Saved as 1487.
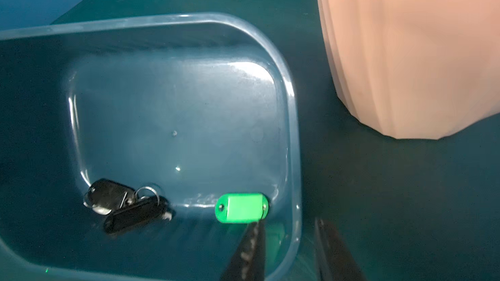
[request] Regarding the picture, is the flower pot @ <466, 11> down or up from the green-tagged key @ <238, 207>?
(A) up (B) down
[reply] A
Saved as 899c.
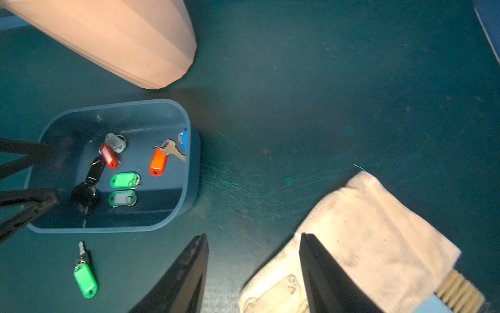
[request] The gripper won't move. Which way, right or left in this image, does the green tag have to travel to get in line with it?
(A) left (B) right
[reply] B
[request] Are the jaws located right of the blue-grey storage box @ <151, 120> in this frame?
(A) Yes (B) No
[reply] A
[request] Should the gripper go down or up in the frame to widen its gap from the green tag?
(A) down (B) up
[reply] B
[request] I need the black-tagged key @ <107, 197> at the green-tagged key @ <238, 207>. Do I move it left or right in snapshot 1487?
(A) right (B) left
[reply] A
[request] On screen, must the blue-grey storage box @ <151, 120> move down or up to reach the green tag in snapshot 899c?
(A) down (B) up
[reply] A
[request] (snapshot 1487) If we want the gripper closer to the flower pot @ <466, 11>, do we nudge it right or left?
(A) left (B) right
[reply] B
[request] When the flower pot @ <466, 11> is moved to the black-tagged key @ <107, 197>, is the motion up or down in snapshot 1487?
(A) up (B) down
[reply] B
